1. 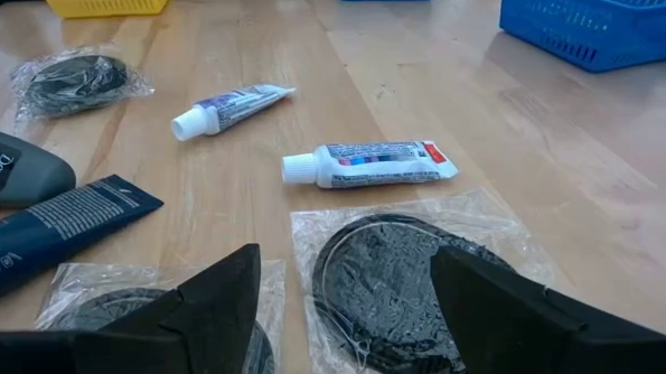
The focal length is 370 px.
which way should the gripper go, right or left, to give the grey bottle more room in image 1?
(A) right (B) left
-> (A)
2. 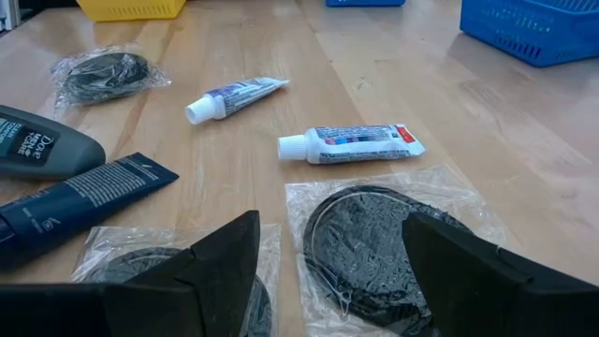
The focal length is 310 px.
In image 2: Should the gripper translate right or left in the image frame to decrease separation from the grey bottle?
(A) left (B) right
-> (A)
